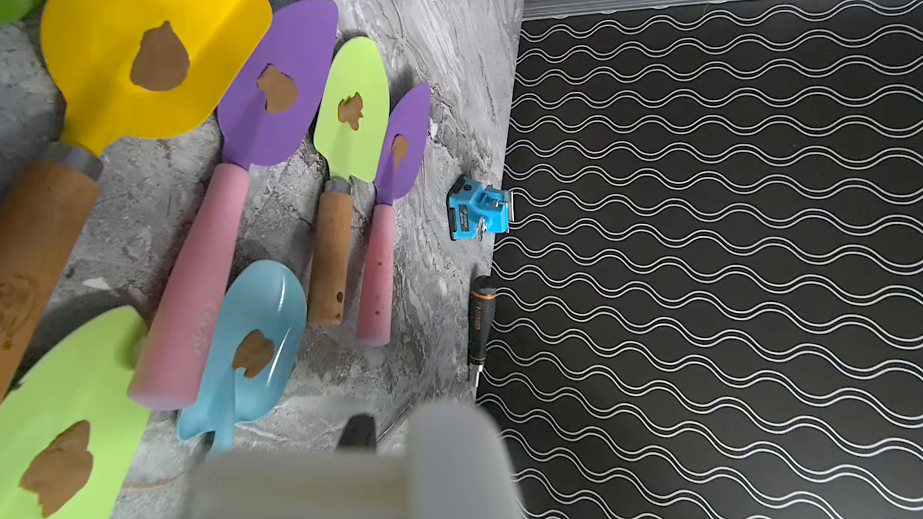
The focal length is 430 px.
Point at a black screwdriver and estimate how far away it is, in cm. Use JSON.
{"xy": [484, 284], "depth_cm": 60.4}
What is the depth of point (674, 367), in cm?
60.3
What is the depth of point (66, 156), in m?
0.146
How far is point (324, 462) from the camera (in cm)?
8.7
